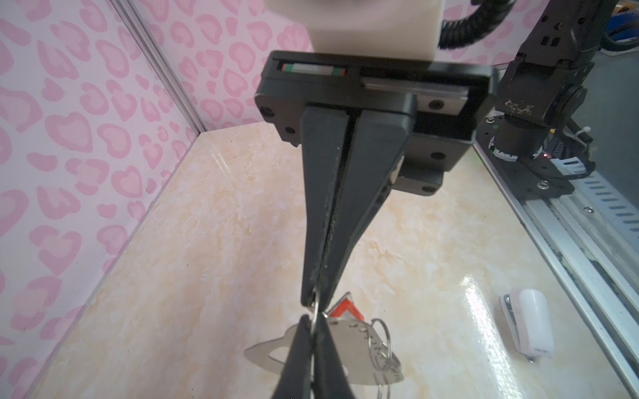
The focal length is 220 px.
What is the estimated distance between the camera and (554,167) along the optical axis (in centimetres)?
35.0

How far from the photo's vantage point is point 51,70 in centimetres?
40.4

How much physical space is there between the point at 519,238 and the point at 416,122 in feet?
1.059

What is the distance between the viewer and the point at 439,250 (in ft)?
1.045

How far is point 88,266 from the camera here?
43.0 centimetres

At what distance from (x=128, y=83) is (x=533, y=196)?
0.843 meters

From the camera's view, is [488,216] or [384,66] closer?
[384,66]

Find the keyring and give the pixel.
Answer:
(387, 332)

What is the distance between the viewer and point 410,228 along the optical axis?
0.351 metres

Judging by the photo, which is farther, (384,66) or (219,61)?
(219,61)

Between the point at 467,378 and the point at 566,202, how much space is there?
0.917ft

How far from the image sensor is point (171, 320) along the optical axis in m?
0.342

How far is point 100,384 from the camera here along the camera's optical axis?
0.306m

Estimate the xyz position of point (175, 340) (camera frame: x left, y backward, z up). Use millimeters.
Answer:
(194, -321, -190)

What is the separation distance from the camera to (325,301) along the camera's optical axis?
93 millimetres

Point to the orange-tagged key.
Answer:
(345, 308)

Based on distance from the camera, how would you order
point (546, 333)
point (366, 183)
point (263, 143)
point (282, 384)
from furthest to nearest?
point (263, 143) → point (546, 333) → point (366, 183) → point (282, 384)

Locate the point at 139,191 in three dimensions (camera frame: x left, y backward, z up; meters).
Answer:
(0.416, -0.545, 0.018)

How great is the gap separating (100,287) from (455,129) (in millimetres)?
580
